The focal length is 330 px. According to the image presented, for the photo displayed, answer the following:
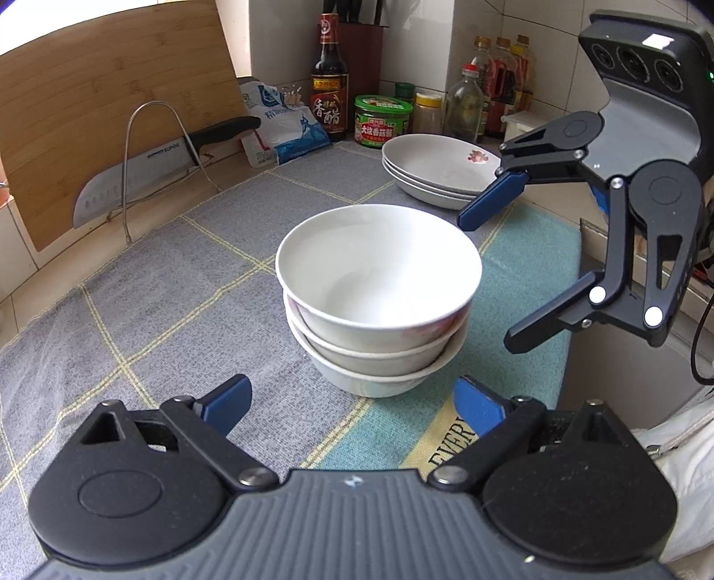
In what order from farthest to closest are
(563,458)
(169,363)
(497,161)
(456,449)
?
(497,161) → (169,363) → (456,449) → (563,458)

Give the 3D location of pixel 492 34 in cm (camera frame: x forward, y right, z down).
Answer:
(50.9, 30.5, -57.8)

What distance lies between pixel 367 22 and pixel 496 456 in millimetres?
708

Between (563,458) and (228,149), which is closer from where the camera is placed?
(563,458)

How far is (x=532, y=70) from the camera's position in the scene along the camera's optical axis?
2.079 feet

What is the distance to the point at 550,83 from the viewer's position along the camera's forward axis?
0.658m

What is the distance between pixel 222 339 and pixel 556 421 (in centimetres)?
22.2

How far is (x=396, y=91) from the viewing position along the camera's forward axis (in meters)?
0.534

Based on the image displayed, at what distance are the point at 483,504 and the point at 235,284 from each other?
0.872ft

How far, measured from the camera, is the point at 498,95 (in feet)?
1.898

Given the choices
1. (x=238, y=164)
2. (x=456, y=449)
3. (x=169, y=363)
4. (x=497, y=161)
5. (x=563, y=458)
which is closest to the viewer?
(x=563, y=458)

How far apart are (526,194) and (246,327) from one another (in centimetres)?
43.8

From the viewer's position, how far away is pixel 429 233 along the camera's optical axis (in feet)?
0.670

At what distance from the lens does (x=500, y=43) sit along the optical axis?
0.514 meters

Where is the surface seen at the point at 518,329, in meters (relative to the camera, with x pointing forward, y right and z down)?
(0.137, 0.074, 0.014)

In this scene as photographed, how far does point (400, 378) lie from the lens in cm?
16.2

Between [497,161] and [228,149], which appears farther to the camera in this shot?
[228,149]

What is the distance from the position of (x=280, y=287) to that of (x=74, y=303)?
22.3 cm

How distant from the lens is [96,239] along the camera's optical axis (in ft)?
1.073

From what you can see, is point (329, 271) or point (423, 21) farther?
point (423, 21)

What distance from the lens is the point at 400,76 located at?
549mm

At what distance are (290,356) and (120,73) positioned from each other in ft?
1.253

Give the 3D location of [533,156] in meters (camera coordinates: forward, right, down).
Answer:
(0.169, 0.110, -0.087)
